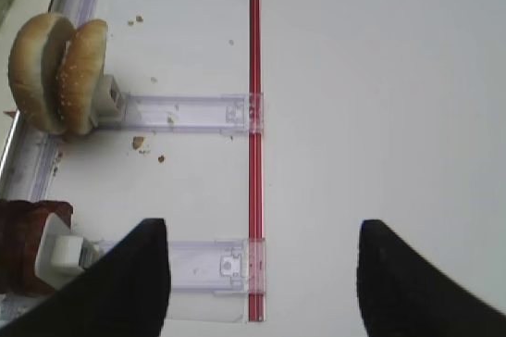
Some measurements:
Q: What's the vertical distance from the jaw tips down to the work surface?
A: 207 mm.
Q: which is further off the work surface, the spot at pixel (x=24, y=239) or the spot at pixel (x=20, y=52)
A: The spot at pixel (x=20, y=52).
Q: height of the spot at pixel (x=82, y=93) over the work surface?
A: 70 mm.
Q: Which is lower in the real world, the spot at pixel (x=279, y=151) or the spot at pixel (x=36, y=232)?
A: The spot at pixel (x=279, y=151).
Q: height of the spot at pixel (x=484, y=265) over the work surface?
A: 0 mm.
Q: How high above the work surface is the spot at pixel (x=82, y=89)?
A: 73 mm.
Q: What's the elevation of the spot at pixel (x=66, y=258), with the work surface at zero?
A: 45 mm.
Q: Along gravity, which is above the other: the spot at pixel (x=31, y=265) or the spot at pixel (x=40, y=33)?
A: The spot at pixel (x=40, y=33).
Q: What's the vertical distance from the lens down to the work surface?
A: 326 mm.
